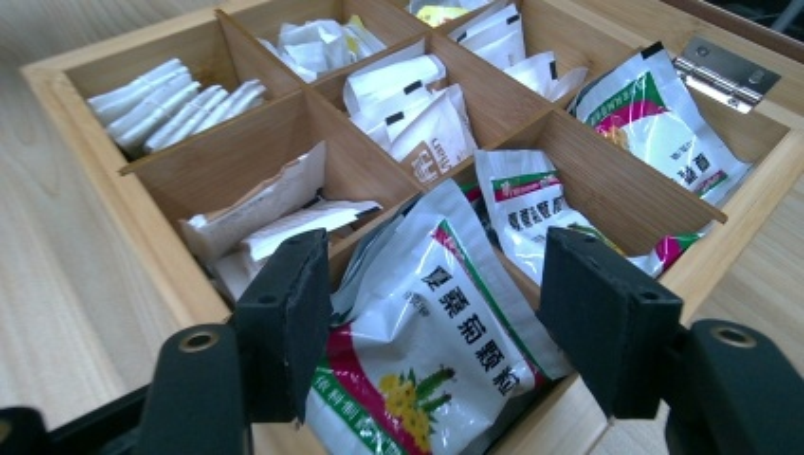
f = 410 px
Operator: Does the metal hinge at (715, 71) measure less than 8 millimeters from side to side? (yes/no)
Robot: No.
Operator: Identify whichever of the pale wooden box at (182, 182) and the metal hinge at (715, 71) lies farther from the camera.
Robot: The metal hinge.
